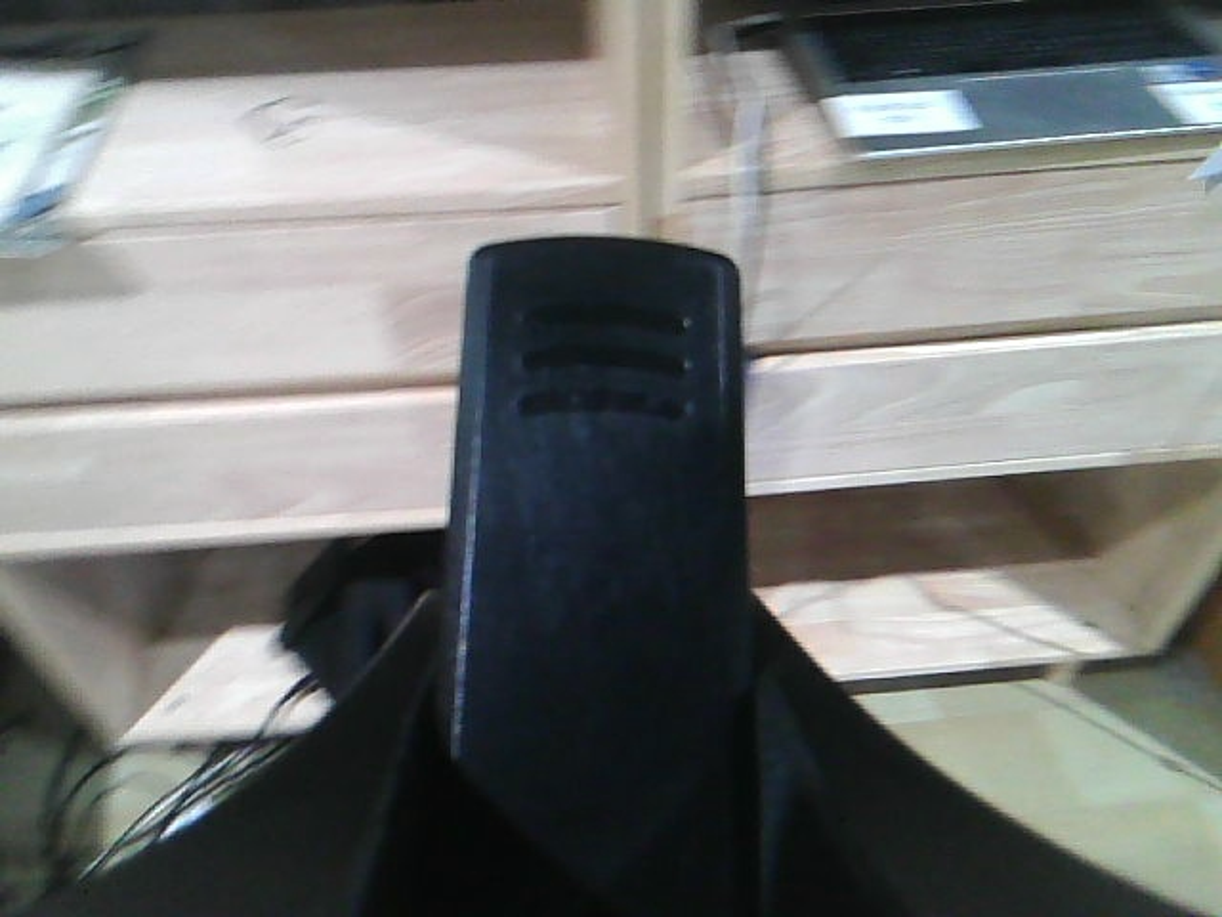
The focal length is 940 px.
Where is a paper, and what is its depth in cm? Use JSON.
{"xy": [881, 113], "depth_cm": 62.9}
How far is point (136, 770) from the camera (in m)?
1.077
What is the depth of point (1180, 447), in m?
0.836
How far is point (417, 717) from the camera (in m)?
0.087
